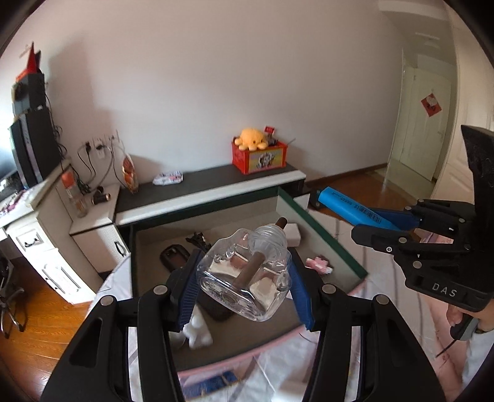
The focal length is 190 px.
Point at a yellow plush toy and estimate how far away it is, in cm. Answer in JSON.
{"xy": [251, 138], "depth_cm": 110.6}
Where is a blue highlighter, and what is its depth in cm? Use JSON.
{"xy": [352, 211], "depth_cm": 14.4}
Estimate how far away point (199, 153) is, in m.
1.217
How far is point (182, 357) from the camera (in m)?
0.161
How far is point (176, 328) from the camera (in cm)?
6.1
